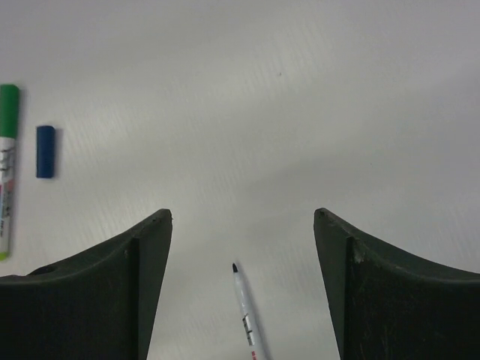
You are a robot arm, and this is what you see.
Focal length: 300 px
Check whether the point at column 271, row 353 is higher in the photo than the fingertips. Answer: no
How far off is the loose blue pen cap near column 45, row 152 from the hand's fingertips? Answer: 17.9 cm
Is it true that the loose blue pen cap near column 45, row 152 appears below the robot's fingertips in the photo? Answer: no
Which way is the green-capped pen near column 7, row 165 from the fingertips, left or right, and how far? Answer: 18.9 cm left
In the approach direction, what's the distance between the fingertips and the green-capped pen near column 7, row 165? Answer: 7.6 cm
